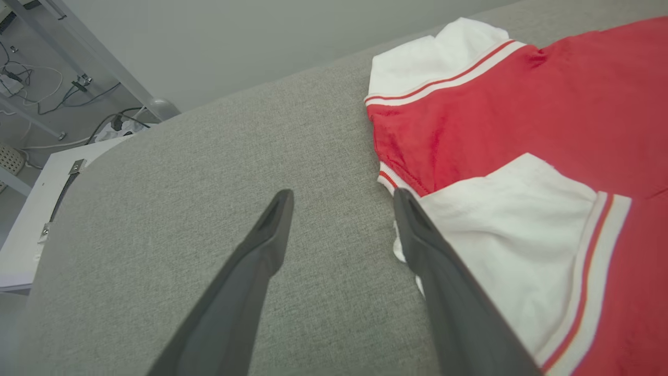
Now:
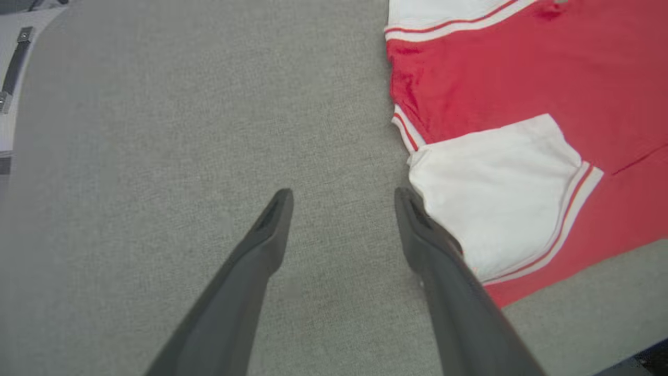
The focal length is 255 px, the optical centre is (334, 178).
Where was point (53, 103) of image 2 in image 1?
[62, 268]
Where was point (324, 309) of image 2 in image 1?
out of view
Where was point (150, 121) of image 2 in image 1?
[144, 296]
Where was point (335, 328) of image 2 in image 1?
out of view
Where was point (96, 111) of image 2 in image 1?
[96, 281]
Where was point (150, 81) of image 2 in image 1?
[150, 245]
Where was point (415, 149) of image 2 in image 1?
hidden
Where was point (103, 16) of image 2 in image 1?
[120, 171]
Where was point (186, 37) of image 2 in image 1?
[190, 192]
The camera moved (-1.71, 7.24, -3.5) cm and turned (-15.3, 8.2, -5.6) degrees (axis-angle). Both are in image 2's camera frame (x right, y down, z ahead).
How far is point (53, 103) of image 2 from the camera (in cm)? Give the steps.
Match in image 1: (62, 268)
Lens distortion: too large to triangulate
Depth ≈ 22.7 cm
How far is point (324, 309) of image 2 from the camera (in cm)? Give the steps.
Match in image 1: out of view, so can't triangulate
Depth ≈ 18.0 cm
